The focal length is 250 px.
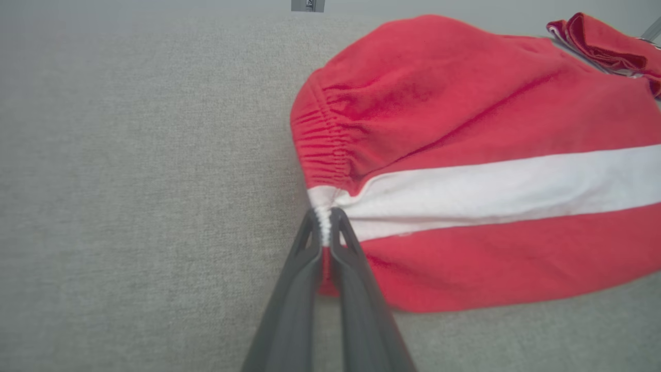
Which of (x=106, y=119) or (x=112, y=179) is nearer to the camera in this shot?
(x=112, y=179)

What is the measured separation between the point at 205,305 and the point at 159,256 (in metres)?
0.031

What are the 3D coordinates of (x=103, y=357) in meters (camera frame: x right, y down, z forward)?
(-0.085, 0.061, 0.090)

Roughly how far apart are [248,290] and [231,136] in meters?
0.090

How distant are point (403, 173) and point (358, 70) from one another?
47mm

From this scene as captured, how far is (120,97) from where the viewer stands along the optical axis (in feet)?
0.516

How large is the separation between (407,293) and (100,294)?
0.128 meters

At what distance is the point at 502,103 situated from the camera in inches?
5.21

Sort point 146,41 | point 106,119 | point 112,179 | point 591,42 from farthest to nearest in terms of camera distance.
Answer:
point 591,42 → point 146,41 → point 106,119 → point 112,179

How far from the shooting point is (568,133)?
0.139 m

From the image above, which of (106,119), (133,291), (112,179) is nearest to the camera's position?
(133,291)

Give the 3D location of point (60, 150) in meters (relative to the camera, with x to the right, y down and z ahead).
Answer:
(-0.146, -0.025, 0.130)

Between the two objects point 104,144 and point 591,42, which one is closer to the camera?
point 104,144

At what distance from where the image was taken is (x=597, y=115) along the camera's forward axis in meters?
0.146

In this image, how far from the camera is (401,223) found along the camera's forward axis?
114 millimetres

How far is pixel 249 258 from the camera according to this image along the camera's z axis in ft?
0.376

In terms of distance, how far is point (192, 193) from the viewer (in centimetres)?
12.7

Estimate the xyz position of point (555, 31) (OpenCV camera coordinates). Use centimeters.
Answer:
(33.3, -24.5, 35.5)

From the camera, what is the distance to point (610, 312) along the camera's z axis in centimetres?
12.8

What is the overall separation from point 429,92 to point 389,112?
0.92 inches

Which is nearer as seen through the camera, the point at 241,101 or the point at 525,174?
the point at 525,174

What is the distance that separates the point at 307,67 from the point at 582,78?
0.617 feet

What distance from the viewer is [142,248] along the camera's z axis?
0.110 m
